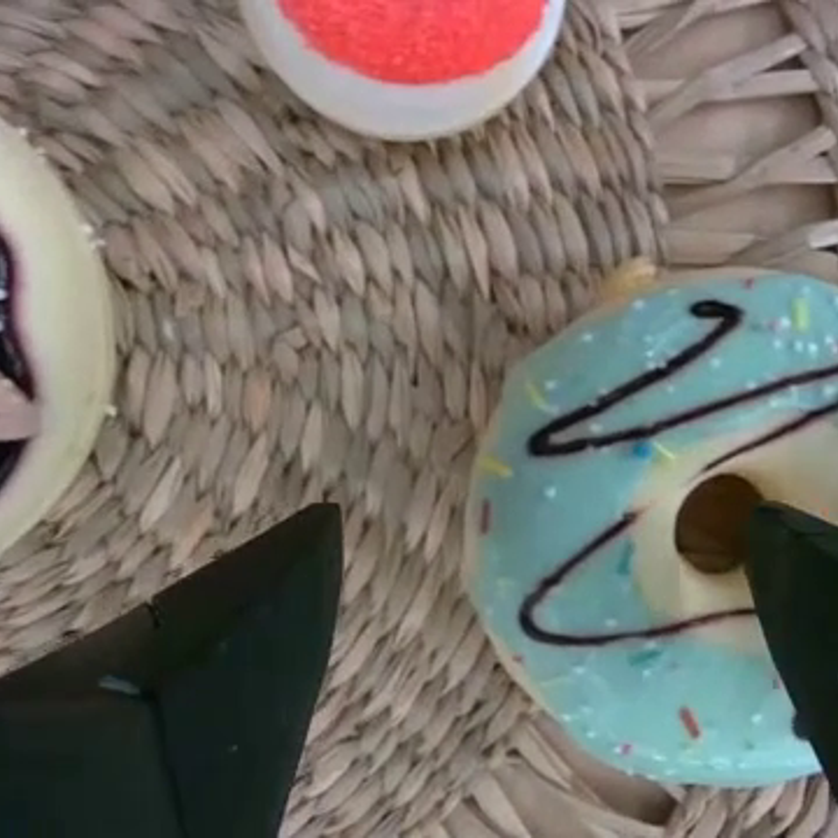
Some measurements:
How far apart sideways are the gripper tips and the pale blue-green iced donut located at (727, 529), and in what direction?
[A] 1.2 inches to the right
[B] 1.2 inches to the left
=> [A] 1.2 inches to the right
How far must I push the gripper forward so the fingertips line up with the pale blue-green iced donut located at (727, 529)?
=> 0.6 inches
